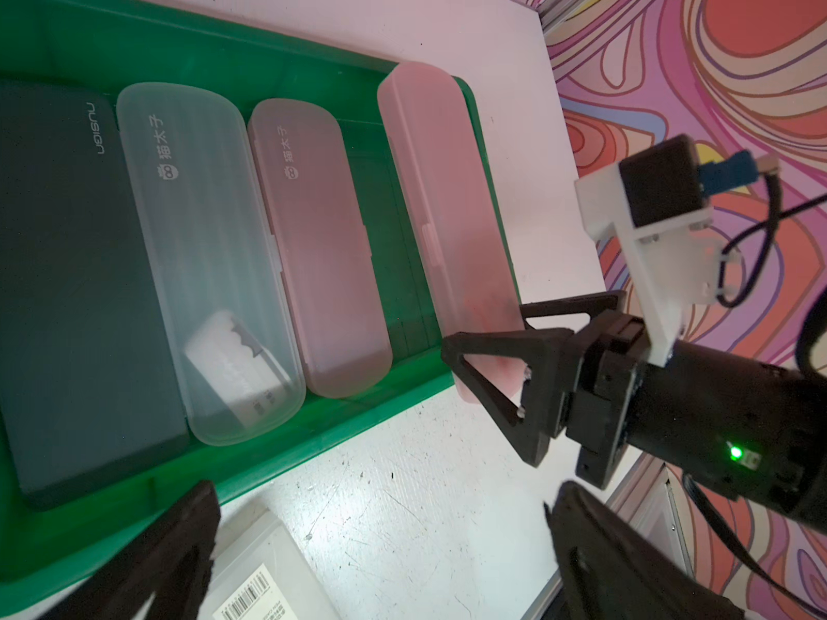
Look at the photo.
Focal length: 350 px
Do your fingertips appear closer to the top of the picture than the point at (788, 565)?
yes
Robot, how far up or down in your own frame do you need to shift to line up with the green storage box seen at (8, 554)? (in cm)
down: 5.6 cm
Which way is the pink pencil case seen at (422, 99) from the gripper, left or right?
right
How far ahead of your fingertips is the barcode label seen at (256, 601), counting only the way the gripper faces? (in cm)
4.7 cm
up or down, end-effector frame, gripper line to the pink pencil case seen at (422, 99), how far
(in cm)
up: 9.7 cm
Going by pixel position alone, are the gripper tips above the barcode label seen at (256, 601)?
yes
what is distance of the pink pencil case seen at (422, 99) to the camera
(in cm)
22.8 cm
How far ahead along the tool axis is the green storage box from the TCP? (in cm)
1.8 cm
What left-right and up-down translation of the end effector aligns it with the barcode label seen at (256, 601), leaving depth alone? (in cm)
left: 7.6 cm and down: 15.4 cm
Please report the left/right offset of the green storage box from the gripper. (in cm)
left: 14.9 cm
